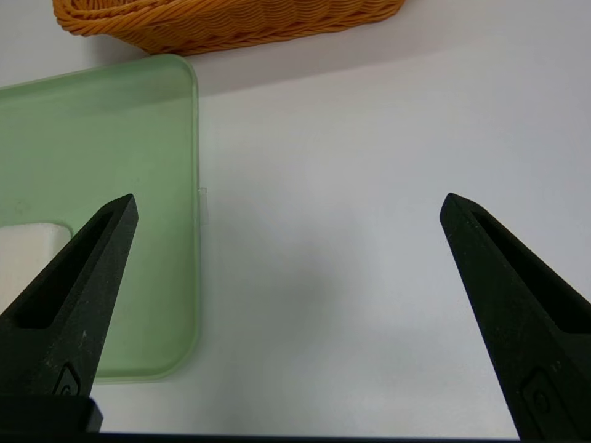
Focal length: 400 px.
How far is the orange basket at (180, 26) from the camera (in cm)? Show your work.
Actual span: about 22.3 cm
Opposite edges: (63, 27), (349, 27)
Span in the image = 349 - 63 = 286 px
Distance from the camera = focal length * actual span / span in the image = 400 * 22.3 / 286 = 31.2 cm
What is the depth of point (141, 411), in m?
0.275
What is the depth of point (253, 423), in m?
0.258
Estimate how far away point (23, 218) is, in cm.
34.4
